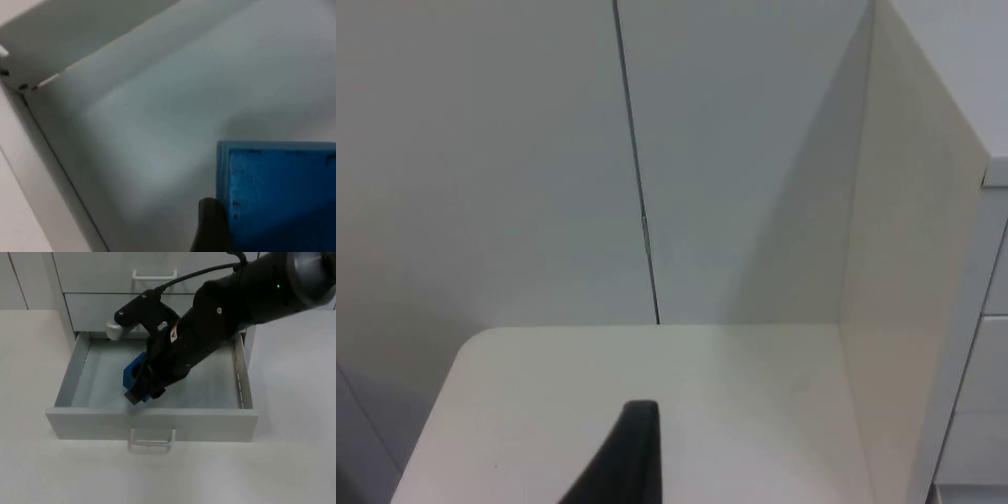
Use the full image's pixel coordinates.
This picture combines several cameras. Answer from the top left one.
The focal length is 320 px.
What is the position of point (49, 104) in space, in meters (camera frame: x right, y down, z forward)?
(-0.068, -0.018, 0.185)

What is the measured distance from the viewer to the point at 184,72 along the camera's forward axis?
0.654 ft

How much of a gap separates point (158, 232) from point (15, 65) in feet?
0.37

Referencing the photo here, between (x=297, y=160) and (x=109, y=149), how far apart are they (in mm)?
110

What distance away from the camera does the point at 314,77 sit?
0.20m

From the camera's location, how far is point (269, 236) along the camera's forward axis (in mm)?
103

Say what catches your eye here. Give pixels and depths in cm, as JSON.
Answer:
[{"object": "floor", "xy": [173, 116], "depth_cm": 19.1}]

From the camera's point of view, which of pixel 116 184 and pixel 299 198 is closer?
pixel 299 198

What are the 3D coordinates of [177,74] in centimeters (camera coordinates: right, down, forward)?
(0.6, -3.8, 19.9)

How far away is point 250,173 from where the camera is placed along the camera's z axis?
3.97 inches

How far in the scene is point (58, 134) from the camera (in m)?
0.18

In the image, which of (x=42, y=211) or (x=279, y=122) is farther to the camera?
(x=279, y=122)

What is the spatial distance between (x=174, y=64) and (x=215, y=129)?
1.92 inches

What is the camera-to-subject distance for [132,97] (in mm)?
191

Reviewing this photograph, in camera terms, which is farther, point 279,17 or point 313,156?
point 279,17

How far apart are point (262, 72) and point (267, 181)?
120 mm

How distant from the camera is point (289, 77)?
0.669 ft

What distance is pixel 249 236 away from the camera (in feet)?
0.34
